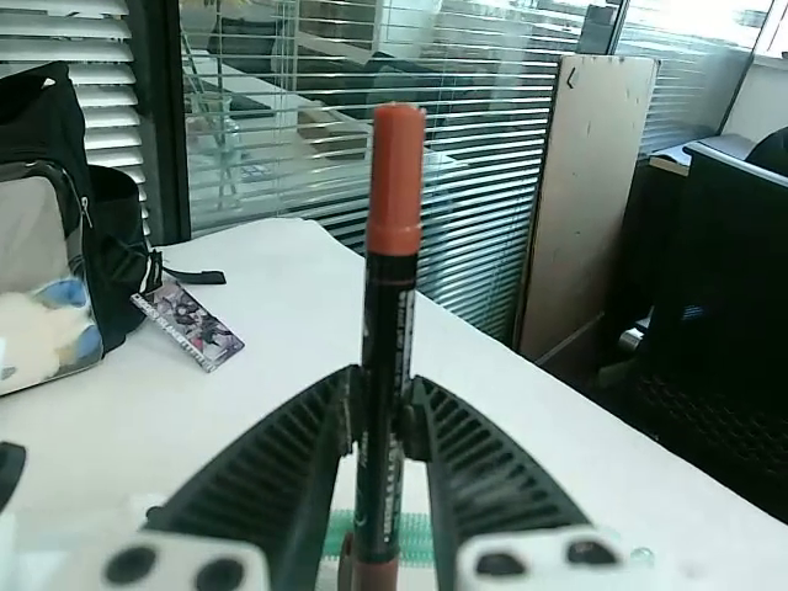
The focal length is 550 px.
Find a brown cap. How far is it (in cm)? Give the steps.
Location: (398, 142)
Edges: (393, 255), (398, 104)
Span in the image = sqrt((398 - 393)^2 + (255 - 104)^2) = 151 px
Physical span ≈ 3.2 cm
Distance from the camera = focal length * physical span / span in the image = 550 * 3.2 / 151 = 11.7 cm
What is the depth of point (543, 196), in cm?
119.9
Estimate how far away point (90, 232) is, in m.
0.45
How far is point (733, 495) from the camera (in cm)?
46.8
